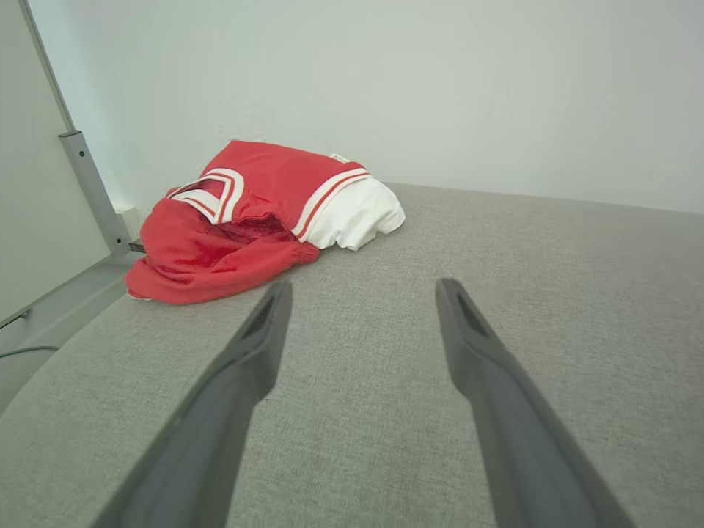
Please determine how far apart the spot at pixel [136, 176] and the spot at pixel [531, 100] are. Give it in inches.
Best guess: 35.9 inches.
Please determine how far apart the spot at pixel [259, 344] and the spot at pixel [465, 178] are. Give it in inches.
Best guess: 25.8 inches.
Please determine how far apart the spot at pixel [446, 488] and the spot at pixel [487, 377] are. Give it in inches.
Best guess: 5.6 inches.
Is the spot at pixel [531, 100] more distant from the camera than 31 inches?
No
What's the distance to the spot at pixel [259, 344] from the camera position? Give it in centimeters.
It's roughly 8.4 centimeters from the lens.
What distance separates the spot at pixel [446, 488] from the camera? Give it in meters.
0.177 meters.
